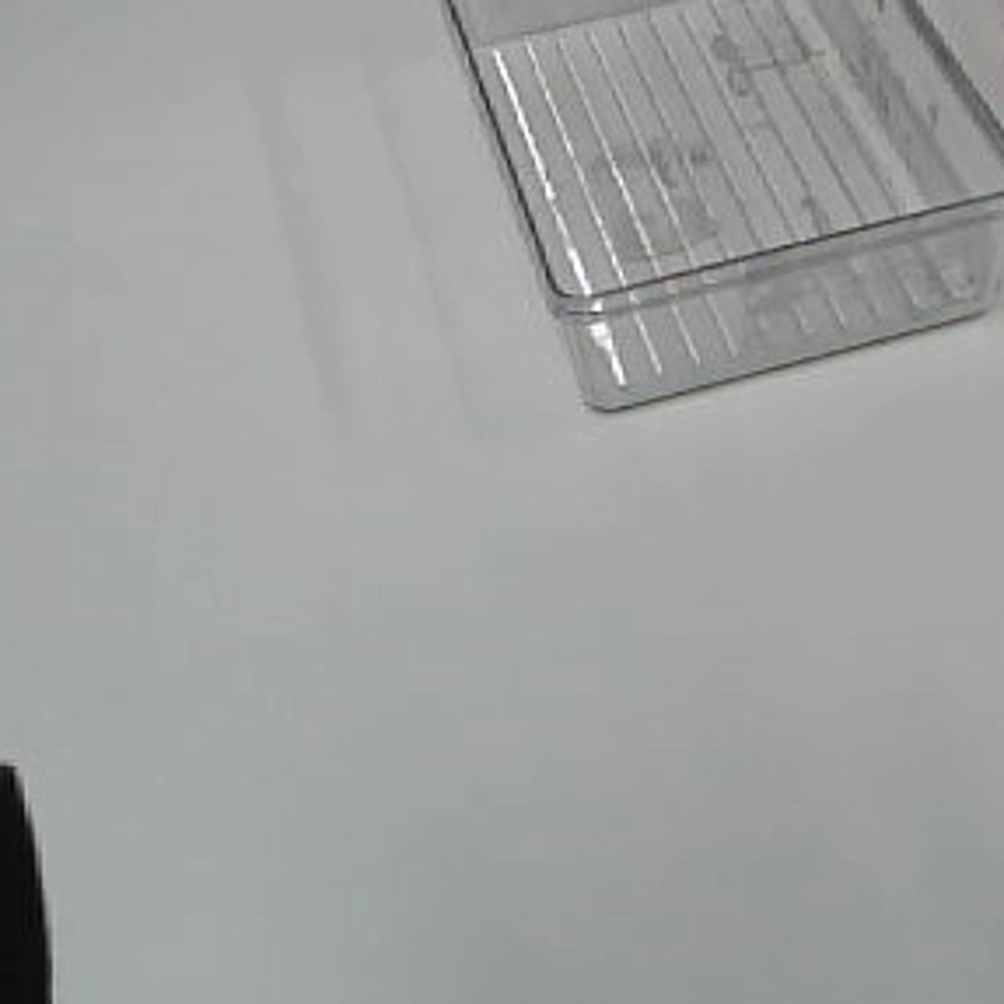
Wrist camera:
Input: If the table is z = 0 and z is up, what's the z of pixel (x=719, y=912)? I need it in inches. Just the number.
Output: 0.0
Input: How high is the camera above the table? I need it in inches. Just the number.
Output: 14.1
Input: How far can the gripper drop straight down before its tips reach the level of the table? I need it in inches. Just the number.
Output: 9.6
